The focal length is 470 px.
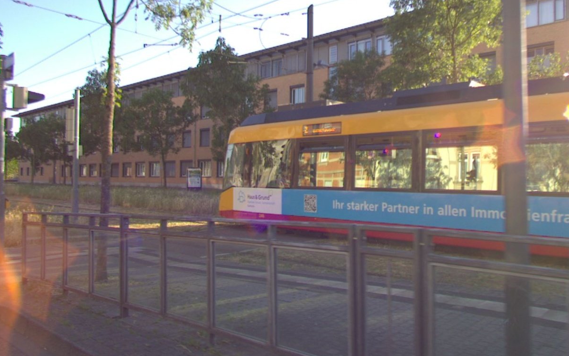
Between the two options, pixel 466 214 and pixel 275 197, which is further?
pixel 275 197

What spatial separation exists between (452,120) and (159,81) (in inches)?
2268

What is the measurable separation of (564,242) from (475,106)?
2.79 meters

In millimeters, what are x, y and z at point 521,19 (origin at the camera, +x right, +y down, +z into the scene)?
(1188, -772, 2264)

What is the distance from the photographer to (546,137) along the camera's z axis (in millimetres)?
7764

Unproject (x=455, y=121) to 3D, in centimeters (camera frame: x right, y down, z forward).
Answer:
(330, -105, 887)

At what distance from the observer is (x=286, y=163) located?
1365 centimetres

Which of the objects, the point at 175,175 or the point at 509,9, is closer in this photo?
the point at 509,9

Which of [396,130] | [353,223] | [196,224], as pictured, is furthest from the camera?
[196,224]

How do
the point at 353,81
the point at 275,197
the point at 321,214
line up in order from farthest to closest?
the point at 353,81 > the point at 275,197 > the point at 321,214

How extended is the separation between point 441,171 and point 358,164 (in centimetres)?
207

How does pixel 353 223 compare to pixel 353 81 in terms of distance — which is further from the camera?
pixel 353 81

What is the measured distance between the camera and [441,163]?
29.8 feet

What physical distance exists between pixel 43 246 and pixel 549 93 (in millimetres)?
10183

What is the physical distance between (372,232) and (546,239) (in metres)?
3.56

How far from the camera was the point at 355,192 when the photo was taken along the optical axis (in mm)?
10576

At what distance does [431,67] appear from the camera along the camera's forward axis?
16530 millimetres

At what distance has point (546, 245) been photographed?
7.70 m

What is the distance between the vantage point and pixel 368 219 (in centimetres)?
1034

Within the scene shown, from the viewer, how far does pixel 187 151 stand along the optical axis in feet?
192

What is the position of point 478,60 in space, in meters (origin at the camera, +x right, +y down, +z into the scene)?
(6.07, -3.57, 14.27)

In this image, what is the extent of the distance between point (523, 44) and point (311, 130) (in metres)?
9.47

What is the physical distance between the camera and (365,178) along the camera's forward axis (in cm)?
1049
